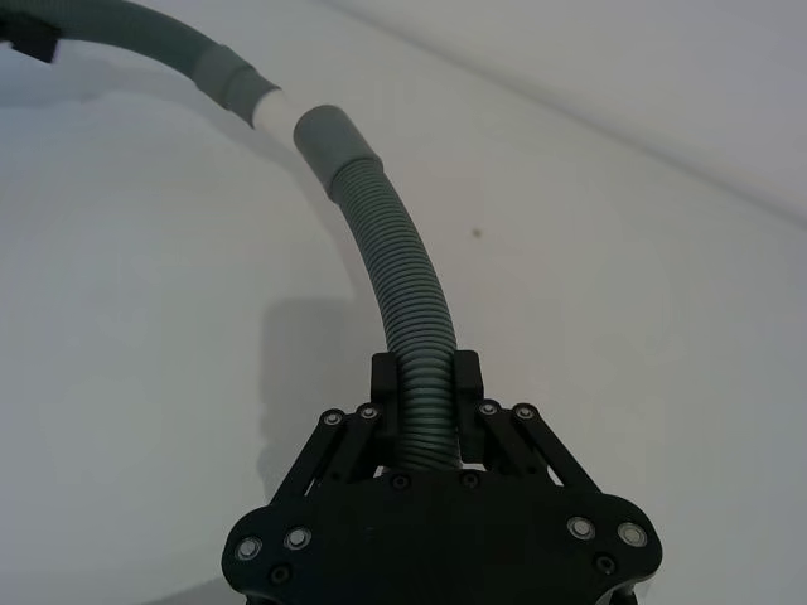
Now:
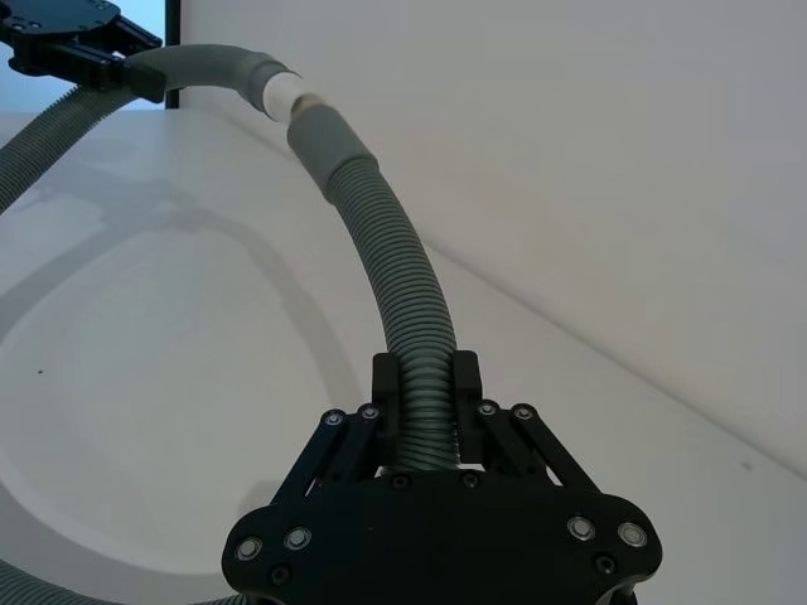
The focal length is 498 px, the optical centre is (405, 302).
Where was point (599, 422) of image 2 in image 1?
[702, 270]
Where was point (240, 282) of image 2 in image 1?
[123, 136]
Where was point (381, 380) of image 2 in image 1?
on the gripper
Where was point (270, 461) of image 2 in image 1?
[208, 434]
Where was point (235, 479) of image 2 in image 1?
[151, 480]
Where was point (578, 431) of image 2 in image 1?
[675, 289]
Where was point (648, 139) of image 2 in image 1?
out of view
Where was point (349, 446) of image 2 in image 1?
on the gripper
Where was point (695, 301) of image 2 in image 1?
out of view
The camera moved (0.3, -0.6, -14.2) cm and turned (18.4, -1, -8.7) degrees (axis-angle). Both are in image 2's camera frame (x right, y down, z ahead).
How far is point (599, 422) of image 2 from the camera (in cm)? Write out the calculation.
Match in image 1: (702, 270)
Lens distortion: small
Corrected for the turn = (702, 270) rotated by (-18.4, 1, 8.7) degrees = (717, 483)
Parallax in x = 717 − 599 = 118 px
Pixels from centre = 717 − 405 = 312 px
Depth = (focal length × move right − pixels from centre × move ahead) ÷ parallax = (498 × 0.3 − 312 × (-14.2)) ÷ 118 = (149.4 − (-4430.4)) ÷ 118 = 4579.8 ÷ 118 = 38.8 cm
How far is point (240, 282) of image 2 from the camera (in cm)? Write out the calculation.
Match in image 1: (123, 136)
Lens distortion: small
Corrected for the turn = (123, 136) rotated by (-18.4, 1, 8.7) degrees = (166, 265)
Parallax in x = 166 − 240 = -74 px
Pixels from centre = 166 − 405 = -239 px
Depth = (focal length × move right − pixels from centre × move ahead) ÷ parallax = (498 × 0.3 − (-239) × (-14.2)) ÷ (-74) = (149.4 − 3393.8) ÷ (-74) = -3244.4 ÷ (-74) = 43.8 cm
